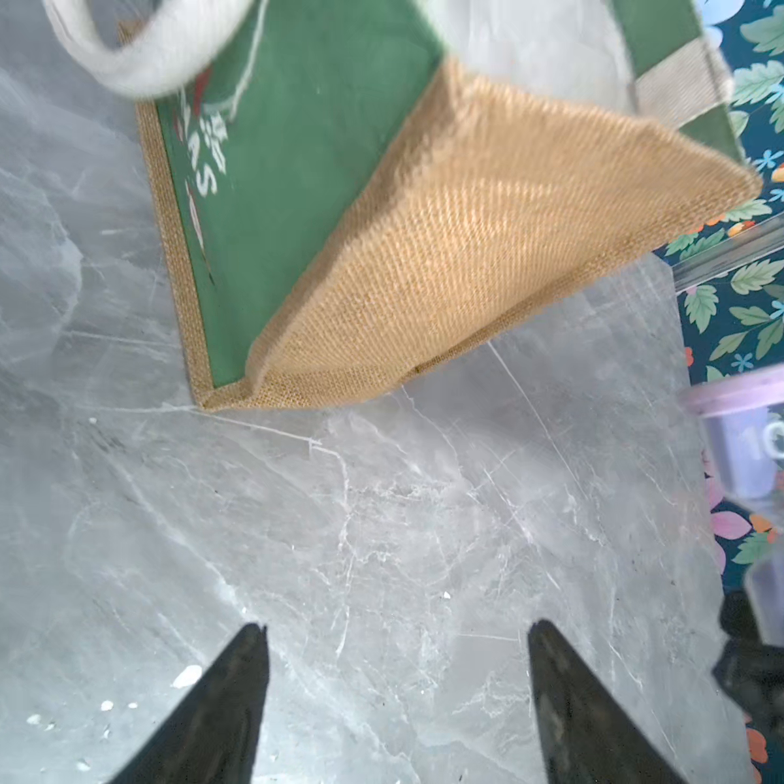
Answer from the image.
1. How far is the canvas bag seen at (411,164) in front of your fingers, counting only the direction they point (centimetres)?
Around 5.0 cm to go.
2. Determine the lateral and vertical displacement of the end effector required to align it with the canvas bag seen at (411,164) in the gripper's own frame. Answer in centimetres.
You'd move 0.1 cm right and 8.7 cm up.
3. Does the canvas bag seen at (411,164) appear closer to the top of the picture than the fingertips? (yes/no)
Yes.
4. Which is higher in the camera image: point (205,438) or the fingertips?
In the camera image, point (205,438) appears higher than the fingertips.
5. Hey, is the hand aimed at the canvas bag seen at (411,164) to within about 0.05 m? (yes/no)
No
